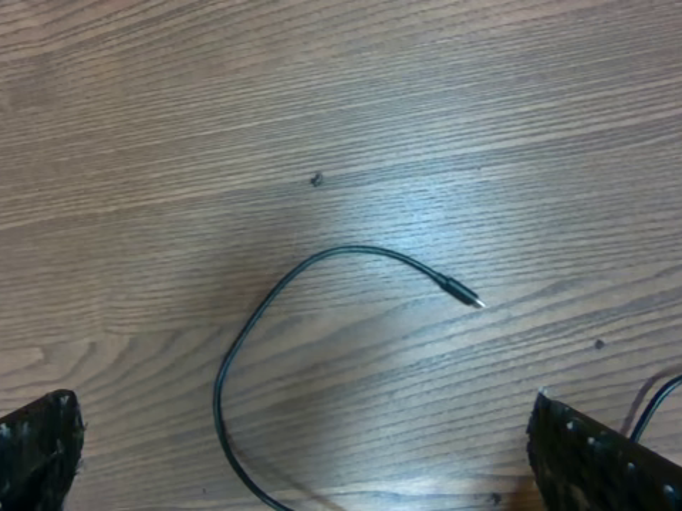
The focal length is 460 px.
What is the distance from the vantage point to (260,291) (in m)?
0.315

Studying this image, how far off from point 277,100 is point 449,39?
0.124 meters

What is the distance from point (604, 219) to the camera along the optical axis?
1.037 ft

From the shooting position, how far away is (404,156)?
31.6 cm

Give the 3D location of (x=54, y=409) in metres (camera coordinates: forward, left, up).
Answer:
(0.082, 0.053, -0.029)

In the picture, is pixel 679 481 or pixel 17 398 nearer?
pixel 679 481

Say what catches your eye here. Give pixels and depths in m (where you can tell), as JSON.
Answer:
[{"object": "cable", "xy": [243, 334]}, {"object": "small silver-tipped plug", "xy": [468, 300], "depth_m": 0.315}]

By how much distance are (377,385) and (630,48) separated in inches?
11.09

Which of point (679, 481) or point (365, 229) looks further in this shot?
point (365, 229)

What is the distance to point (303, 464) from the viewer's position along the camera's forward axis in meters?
0.313

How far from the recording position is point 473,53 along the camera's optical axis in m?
0.317

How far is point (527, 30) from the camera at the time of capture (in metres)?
0.318

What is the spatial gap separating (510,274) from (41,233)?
32.8cm

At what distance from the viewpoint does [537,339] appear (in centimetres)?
31.5

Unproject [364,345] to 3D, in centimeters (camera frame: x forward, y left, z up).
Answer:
(31.4, -1.5, -6.1)

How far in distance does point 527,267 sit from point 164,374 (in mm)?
258

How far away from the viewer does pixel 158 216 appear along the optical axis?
12.42 inches
